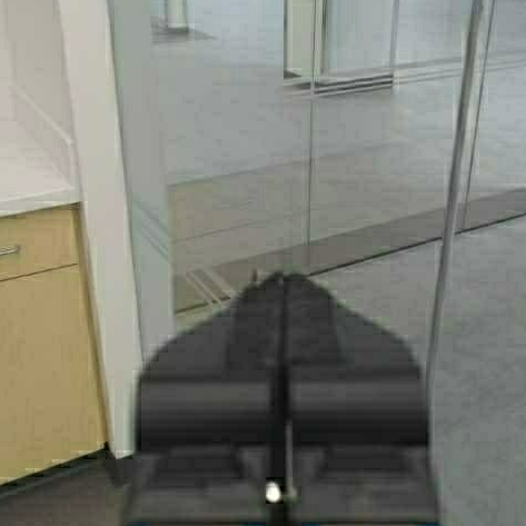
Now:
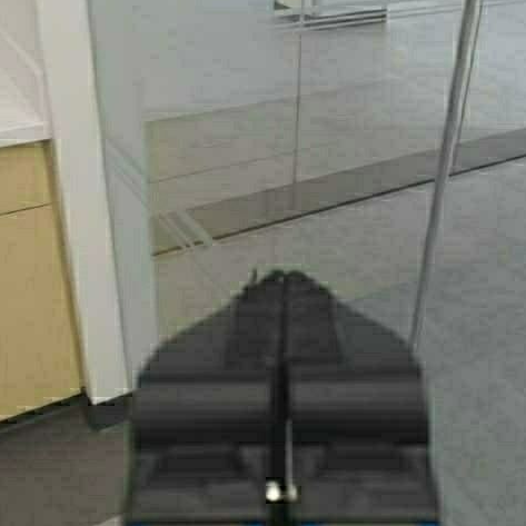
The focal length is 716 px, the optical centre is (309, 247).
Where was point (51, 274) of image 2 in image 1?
[77, 331]
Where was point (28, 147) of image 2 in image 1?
[58, 210]
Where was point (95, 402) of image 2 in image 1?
[119, 455]
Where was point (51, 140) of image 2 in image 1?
[80, 203]
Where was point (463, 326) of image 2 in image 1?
[477, 379]
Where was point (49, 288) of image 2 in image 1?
[75, 345]
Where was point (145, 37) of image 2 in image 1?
[168, 107]
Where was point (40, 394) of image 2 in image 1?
[64, 450]
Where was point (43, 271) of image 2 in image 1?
[70, 329]
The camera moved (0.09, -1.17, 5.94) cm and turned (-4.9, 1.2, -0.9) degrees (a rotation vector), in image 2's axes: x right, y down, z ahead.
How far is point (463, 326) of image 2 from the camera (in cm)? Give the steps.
Same point in image 1: (477, 379)
Lens distortion: small
Without the rotation = (477, 379) rotated by (4.9, -1.2, 0.9) degrees = (458, 319)
Shift in y = 319 − 326 = -7 px, too small to triangulate
Depth ≈ 202.3 cm
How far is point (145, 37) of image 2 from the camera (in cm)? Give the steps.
Same point in image 1: (168, 107)
Lens distortion: small
Without the rotation = (168, 107) rotated by (4.9, -1.2, 0.9) degrees = (152, 39)
Shift in x = 152 − 145 = 7 px, too small to triangulate
Depth ≈ 123.0 cm
